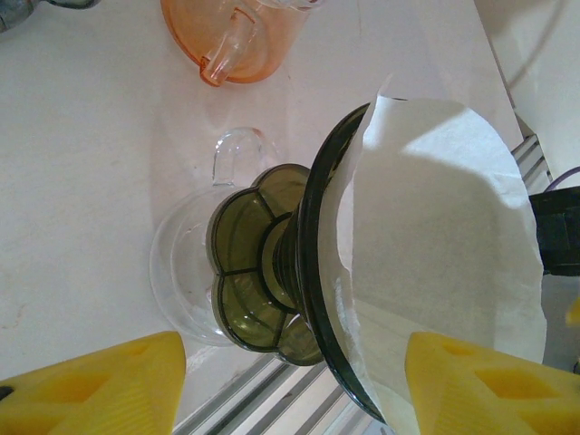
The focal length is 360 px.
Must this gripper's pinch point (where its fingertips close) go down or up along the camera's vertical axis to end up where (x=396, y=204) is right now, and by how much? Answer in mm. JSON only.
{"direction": "up", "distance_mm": 40}

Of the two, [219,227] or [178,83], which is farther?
[178,83]

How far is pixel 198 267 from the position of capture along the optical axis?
0.809 ft

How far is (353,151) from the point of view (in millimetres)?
86

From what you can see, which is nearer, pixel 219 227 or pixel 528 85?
pixel 219 227

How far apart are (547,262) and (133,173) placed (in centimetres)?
39.2

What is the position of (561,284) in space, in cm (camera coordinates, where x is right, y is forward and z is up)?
(44.2, 57.5, -10.9)

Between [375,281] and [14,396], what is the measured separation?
0.120m

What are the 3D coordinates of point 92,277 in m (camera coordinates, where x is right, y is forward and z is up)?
(-0.117, 0.209, -0.036)

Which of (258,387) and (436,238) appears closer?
(436,238)

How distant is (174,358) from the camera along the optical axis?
0.285ft

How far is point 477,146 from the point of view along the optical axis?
0.125m

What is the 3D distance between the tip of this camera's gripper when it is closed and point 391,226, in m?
0.071

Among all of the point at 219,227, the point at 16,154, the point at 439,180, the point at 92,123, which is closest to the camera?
the point at 439,180

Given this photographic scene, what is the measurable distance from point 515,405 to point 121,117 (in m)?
0.248

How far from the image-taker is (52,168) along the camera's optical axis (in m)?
0.206

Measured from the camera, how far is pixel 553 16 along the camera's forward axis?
1.818ft

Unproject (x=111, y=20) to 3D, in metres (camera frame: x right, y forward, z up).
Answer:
(-0.121, 0.238, 0.133)

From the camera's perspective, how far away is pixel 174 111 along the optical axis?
0.254 metres

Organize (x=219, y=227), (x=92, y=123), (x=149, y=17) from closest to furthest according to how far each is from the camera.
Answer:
(x=219, y=227) → (x=92, y=123) → (x=149, y=17)

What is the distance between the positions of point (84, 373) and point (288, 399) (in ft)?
0.763

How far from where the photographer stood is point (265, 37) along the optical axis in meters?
0.243

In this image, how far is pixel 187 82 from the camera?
0.863 feet

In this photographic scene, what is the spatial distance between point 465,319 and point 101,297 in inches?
7.67

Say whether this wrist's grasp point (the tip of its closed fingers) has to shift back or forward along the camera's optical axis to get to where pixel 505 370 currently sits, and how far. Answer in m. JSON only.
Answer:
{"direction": "back", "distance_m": 0.024}

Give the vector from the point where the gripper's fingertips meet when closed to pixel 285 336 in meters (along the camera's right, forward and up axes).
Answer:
(-0.004, 0.070, -0.020)

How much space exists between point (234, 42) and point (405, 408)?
0.203m
